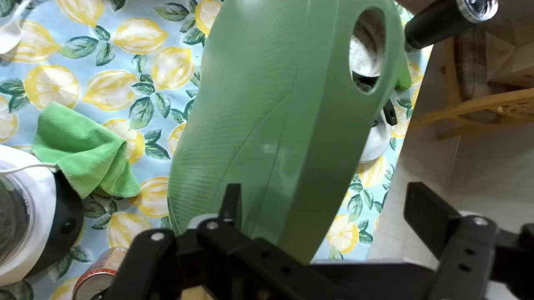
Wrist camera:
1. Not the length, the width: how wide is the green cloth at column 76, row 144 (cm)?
9.8cm wide.
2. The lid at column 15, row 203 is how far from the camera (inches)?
Looks like 14.8in.
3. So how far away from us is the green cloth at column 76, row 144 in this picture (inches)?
17.9in or so.
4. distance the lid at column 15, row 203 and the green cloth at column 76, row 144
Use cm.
Looks like 11.1cm.
